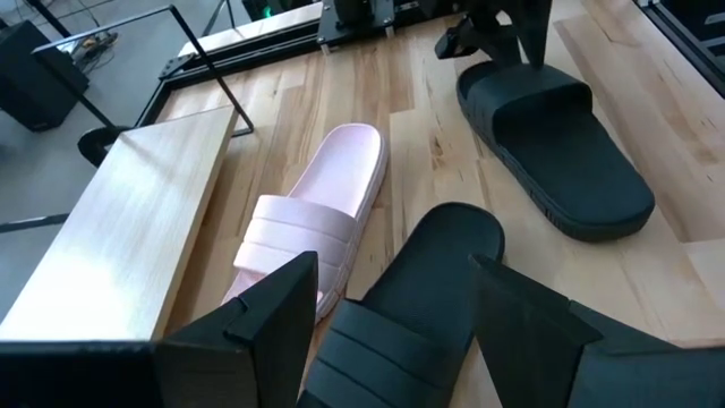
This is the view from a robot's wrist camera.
the matte black rubber slide @ (525, 103) measured width: 9 centimetres
